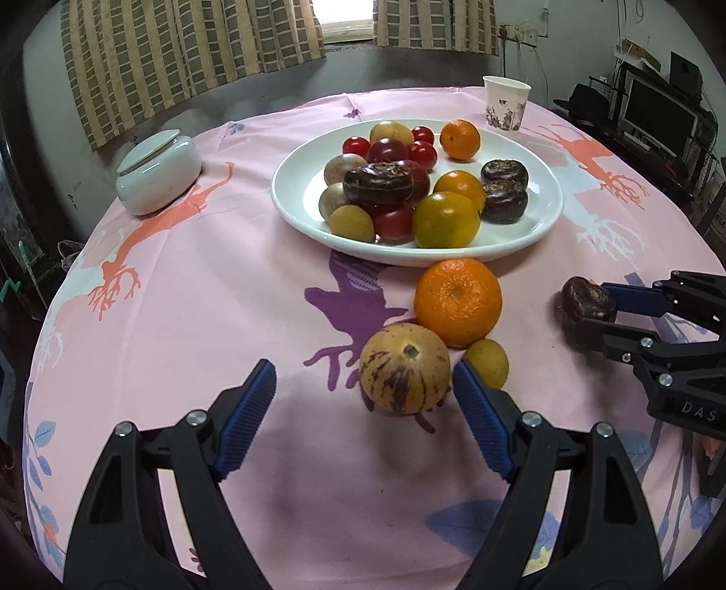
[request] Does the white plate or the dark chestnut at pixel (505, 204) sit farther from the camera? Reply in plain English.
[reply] Between the white plate and the dark chestnut at pixel (505, 204), the more distant from the lens is the white plate.
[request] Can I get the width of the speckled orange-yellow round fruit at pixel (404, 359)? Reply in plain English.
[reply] The real-world width of the speckled orange-yellow round fruit at pixel (404, 359) is close to 40 millimeters.
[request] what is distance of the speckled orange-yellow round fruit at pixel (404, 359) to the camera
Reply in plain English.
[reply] The distance from the camera to the speckled orange-yellow round fruit at pixel (404, 359) is 110 millimeters.
